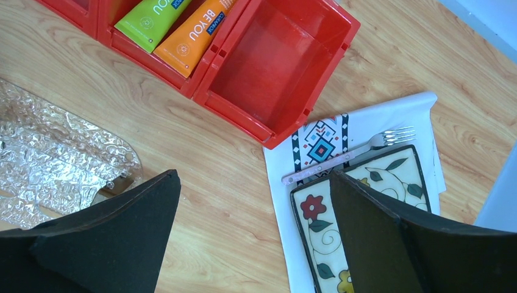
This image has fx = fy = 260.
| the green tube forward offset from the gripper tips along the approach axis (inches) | 8 |
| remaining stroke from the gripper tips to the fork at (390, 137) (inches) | 7 |
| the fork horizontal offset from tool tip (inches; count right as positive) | 8 |
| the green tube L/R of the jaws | left |
